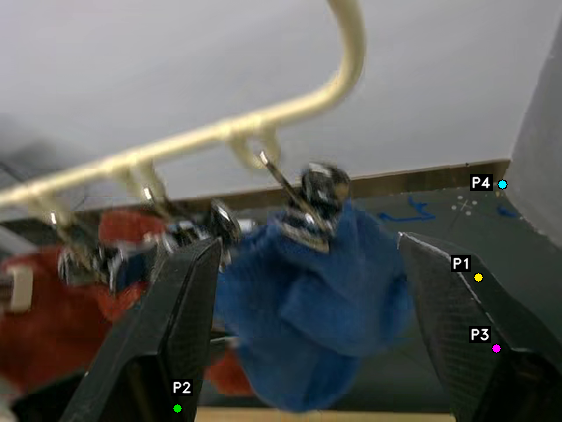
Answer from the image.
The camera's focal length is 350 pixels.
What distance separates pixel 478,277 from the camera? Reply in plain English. Roughly 72 mm from the viewpoint.
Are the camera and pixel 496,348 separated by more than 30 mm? yes
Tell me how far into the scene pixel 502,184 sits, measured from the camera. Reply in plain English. About 1030 mm.
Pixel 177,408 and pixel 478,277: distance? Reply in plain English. Around 67 mm.
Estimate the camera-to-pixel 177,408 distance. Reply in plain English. Close to 67 mm.
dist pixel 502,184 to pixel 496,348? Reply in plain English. They're about 1163 mm apart.
